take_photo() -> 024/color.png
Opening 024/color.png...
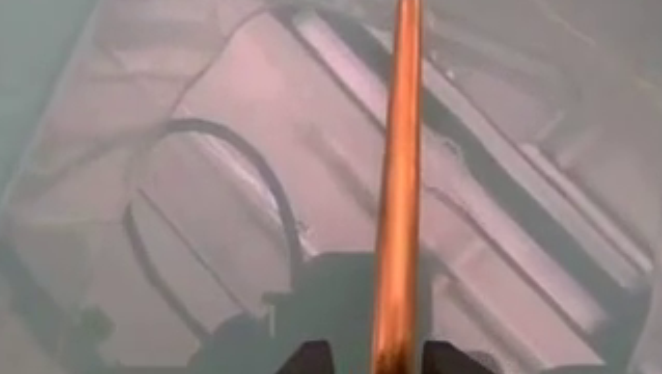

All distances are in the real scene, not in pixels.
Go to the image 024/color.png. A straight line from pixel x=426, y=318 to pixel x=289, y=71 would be 5 cm long.
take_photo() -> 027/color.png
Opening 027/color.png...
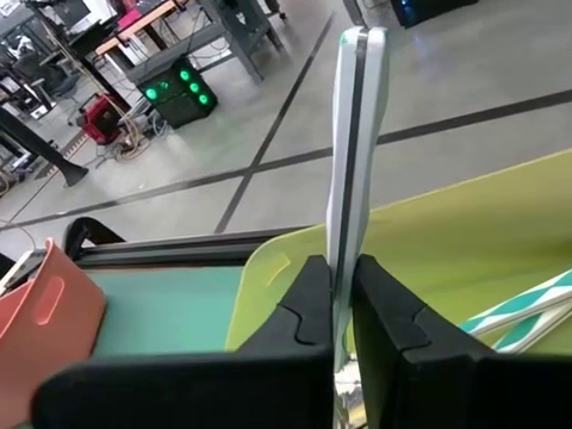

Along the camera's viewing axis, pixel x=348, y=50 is 8 cm out.
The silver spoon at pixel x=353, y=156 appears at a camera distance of 8 cm.
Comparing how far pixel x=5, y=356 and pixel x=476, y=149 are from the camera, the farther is pixel x=476, y=149.
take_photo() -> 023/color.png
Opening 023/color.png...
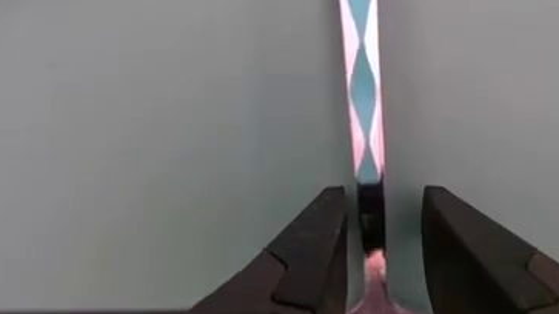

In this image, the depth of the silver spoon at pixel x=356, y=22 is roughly 11 cm.
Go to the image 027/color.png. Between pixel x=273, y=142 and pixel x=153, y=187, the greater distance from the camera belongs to pixel x=153, y=187.
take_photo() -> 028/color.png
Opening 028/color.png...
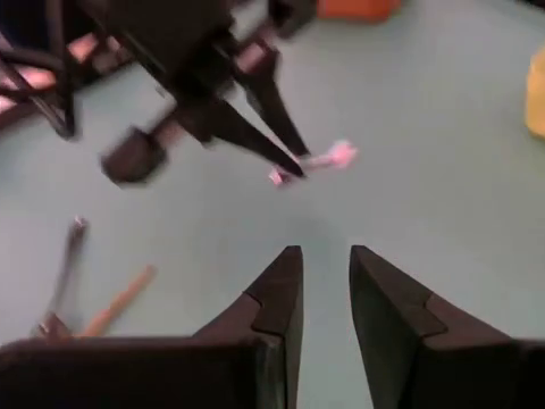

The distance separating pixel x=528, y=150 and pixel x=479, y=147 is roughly 4 cm.
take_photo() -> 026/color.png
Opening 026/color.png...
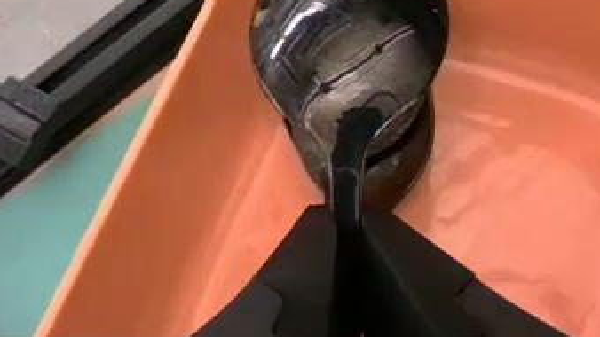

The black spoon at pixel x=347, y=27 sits 11 cm from the camera.
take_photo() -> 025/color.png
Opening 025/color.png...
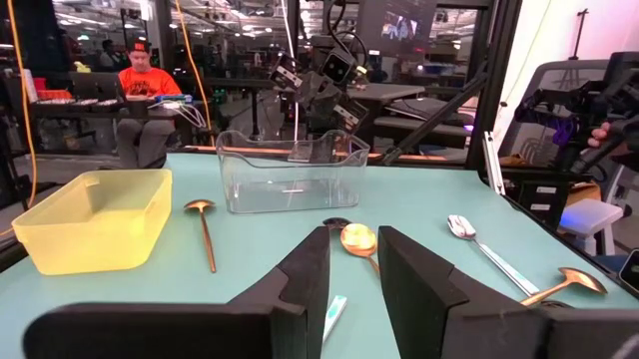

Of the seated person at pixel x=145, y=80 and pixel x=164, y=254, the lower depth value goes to pixel x=164, y=254.
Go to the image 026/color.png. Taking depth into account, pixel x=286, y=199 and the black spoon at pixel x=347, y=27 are 9 cm apart.
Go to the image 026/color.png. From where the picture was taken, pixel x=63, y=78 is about 21 cm away.
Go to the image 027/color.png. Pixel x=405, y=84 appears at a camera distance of 215 cm.
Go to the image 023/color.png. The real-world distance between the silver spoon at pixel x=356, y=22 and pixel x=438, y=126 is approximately 3 cm.
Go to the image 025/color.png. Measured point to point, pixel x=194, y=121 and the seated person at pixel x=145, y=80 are 43 cm apart.
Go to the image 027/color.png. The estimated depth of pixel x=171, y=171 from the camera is 317 cm.
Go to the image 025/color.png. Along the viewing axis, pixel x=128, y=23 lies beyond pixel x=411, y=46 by 179 cm.
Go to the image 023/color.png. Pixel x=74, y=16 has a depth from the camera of 12 cm.
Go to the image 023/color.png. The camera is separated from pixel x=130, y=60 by 12 cm.
